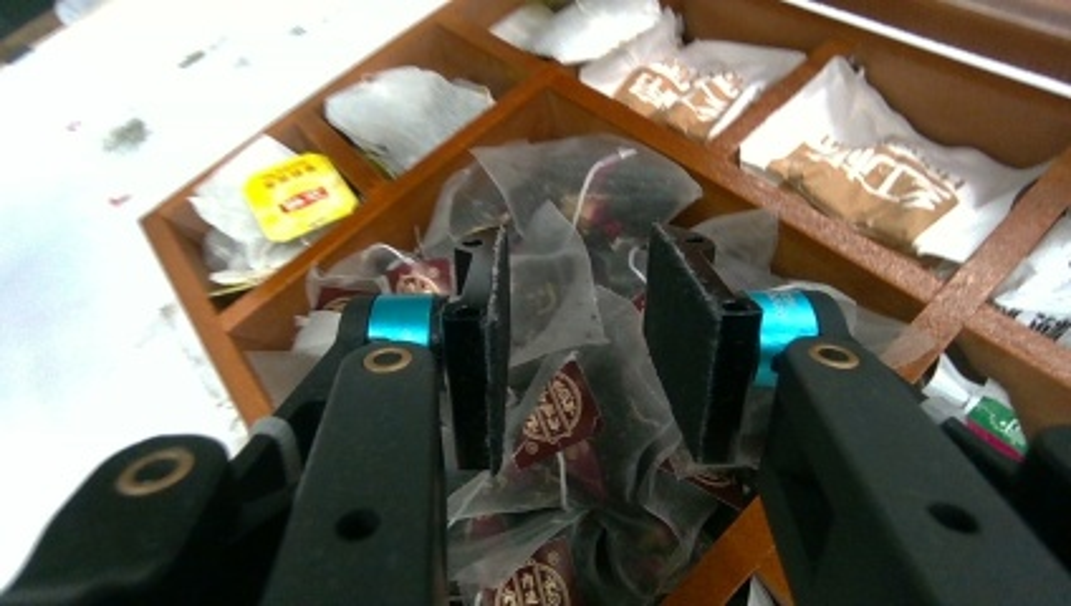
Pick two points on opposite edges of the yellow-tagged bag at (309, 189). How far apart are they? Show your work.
Physical span ~ 2.7 cm
Edge pixels: (256, 213), (339, 177)
Span in the image = sqrt((339 - 256)**2 + (213 - 177)**2) = 90 px
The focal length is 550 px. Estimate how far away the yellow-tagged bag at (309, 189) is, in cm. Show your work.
Distance from the camera = focal length * physical span / span in the image = 550 * 2.7 / 90 = 16.5 cm
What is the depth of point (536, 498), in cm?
11.7
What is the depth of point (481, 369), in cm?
7.9
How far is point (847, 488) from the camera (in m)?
0.056
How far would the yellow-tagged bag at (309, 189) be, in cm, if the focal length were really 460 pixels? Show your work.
Distance from the camera = focal length * physical span / span in the image = 460 * 2.7 / 90 = 13.8 cm
